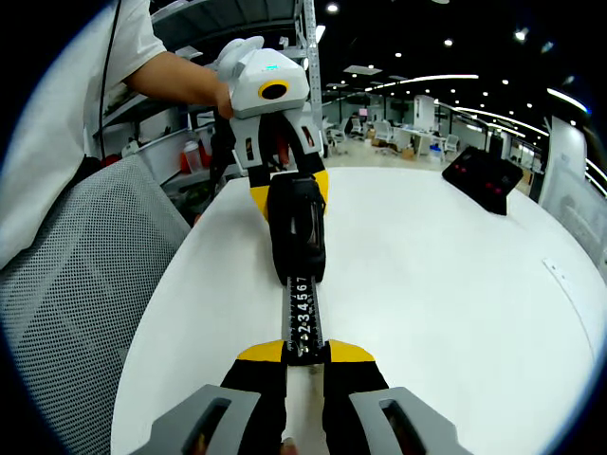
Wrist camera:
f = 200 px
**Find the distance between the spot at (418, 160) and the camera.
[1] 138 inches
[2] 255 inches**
[1] 138 inches

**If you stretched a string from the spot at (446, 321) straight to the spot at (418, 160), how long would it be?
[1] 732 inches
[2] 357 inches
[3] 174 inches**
[3] 174 inches

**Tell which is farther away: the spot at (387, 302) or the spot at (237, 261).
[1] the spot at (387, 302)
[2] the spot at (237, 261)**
[2] the spot at (237, 261)

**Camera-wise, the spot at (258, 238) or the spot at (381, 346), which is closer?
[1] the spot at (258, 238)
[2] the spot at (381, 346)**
[2] the spot at (381, 346)

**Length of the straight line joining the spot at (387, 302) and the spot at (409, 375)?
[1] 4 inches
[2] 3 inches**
[2] 3 inches

